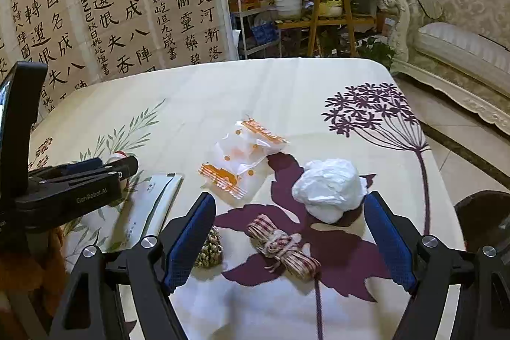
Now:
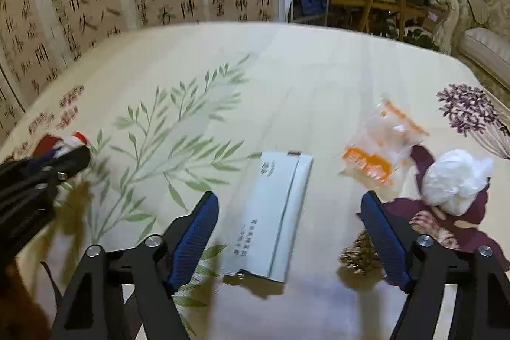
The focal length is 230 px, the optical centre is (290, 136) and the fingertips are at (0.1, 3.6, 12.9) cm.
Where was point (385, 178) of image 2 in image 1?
[231, 188]
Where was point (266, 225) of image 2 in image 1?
[135, 234]
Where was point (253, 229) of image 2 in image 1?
[129, 236]
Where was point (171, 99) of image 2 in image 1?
[106, 144]
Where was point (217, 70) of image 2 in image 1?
[139, 115]
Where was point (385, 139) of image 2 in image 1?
[233, 153]
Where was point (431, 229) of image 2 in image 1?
[263, 232]
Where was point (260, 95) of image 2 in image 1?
[163, 131]
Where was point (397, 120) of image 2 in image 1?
[251, 135]
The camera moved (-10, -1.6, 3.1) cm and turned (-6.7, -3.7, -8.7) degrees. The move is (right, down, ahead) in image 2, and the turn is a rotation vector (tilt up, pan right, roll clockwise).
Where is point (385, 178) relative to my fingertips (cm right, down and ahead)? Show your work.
In image 1: (231, 188)
Lens distortion: small
Corrected for the turn = (231, 188) rotated by (6.7, 3.7, 8.7) degrees = (242, 152)
Parallax in x = 242 - 385 = -143 px
Pixels from centre = 242 - 290 = -48 px
Depth = (focal length · move right - pixels from centre · move ahead) / parallax = (230 · (-10) - (-48) · 3.1) / (-143) = (-2300 - (-148.8)) / (-143) = -2151.2 / (-143) = 15.0 cm
Right of the camera ≈ 6.7 cm
Down from the camera ≈ 3.0 cm
Offset = (right, down, depth) - fingertips = (6.7, 3.0, 15.0) - (0.1, 3.6, 12.9) = (6.6, -0.6, 2.1) cm
Between the fingers? no
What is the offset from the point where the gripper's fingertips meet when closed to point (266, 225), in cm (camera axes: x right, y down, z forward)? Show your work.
In image 1: (135, 234)
Lens distortion: too large to triangulate
Depth ≈ 12.1 cm
Right of the camera ≈ -1.3 cm
Down from the camera ≈ 5.0 cm
Offset = (right, down, depth) - fingertips = (-1.3, 5.0, 12.1) - (0.1, 3.6, 12.9) = (-1.4, 1.4, -0.8) cm
Between the fingers? maybe
